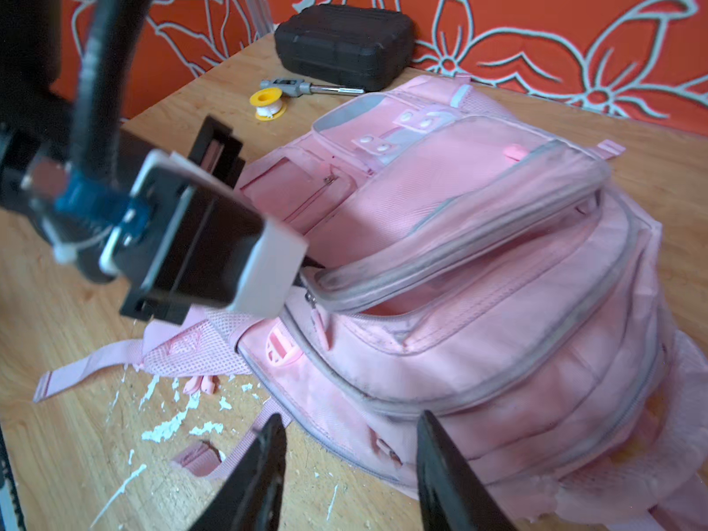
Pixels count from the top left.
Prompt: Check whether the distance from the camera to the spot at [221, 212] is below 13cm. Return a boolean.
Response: true

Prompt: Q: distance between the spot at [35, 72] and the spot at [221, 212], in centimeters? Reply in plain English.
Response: The distance is about 11.5cm.

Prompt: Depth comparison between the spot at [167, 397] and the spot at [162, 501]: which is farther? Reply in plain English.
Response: Looks like the spot at [167, 397].

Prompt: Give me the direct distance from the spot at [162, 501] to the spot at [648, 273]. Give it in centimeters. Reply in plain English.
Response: They're about 37.7cm apart.

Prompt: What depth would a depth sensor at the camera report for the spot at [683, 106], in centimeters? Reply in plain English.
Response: Around 37.1cm.

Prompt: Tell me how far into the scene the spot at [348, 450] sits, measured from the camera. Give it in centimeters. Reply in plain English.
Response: It's roughly 18.1cm from the lens.

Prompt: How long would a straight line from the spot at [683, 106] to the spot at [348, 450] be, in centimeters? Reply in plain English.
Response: It's about 54.0cm.

